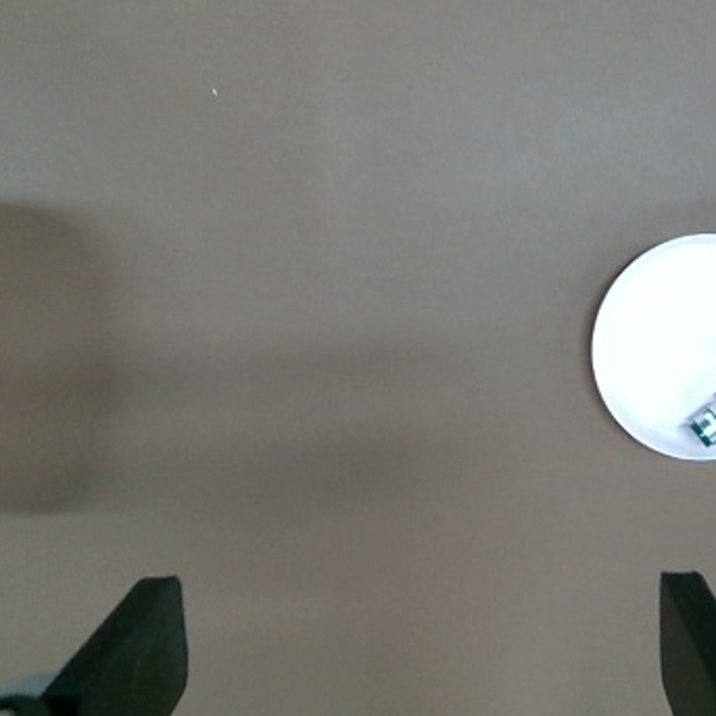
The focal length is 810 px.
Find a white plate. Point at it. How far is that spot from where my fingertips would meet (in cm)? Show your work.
Where the fingertips would meet: at (423, 589), depth ≈ 16.4 cm
White plate: at (706, 307), depth ≈ 66.0 cm
Forward = object depth - fingertip depth = 66.0 - 16.4 = 49.6 cm
Right of the fingertips ≈ 19.9 cm
Down from the fingertips ≈ -5.0 cm
Distance = √(forward² + right² + down²) = √(49.6² + 19.9² + (-5.0)²) = 53.7 cm
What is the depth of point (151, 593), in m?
0.140
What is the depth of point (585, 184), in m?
0.654
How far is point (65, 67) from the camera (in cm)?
63.7
